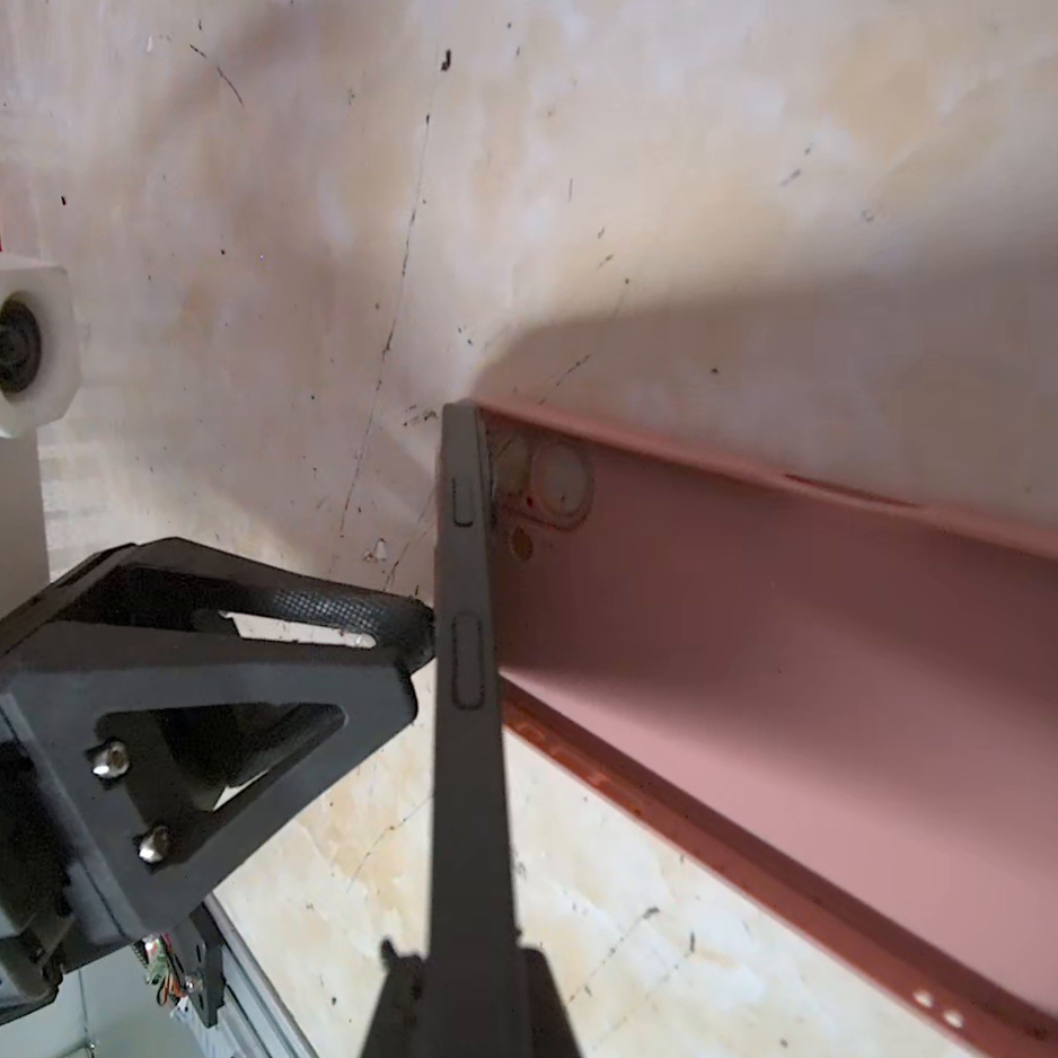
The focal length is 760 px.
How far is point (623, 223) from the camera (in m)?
0.145
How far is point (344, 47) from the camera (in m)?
0.202
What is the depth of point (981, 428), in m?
0.106
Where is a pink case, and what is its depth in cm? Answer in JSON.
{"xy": [939, 715], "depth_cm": 11.5}
